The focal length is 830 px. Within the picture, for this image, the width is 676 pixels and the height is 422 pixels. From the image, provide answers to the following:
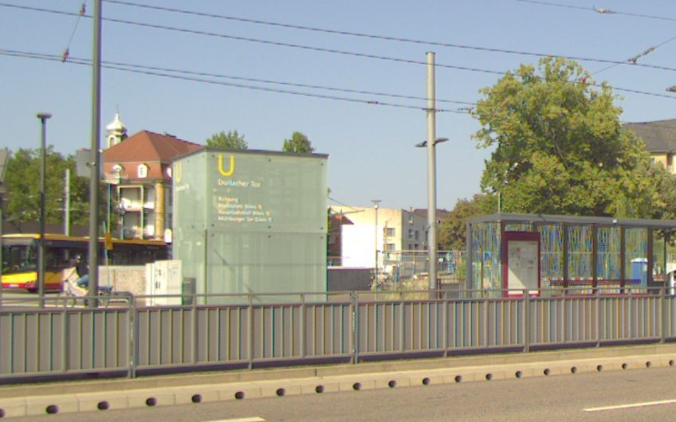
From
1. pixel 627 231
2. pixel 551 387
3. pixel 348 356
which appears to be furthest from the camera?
pixel 627 231

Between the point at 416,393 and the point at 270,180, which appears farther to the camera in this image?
the point at 270,180

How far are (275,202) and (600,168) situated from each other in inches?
2297

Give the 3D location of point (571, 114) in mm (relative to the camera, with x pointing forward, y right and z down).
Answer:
(74024, 21440, -8577)

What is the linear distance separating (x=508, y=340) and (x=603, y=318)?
1700 millimetres

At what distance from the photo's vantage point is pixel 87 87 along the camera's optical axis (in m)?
10.5

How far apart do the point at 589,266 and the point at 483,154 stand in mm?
53040

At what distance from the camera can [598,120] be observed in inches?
2910

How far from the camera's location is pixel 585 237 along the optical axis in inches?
1032

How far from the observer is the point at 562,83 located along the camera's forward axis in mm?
76534

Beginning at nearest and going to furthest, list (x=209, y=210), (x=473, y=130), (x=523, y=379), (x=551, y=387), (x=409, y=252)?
(x=551, y=387)
(x=523, y=379)
(x=209, y=210)
(x=409, y=252)
(x=473, y=130)

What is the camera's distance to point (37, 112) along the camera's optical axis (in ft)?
66.3

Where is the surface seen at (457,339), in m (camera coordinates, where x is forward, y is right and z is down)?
(11.95, 1.76, 1.81)

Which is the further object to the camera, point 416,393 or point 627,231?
point 627,231

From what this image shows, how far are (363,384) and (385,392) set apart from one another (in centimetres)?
63

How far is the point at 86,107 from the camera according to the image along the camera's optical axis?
10.5 metres

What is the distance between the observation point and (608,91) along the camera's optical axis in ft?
253

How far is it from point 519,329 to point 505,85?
226 ft

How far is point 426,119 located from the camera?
78.3 ft

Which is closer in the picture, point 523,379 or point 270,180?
point 523,379

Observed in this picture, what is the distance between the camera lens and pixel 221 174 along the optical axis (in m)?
21.9

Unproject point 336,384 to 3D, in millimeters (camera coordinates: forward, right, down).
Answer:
(10387, 3, 2086)

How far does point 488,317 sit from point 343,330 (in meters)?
2.36
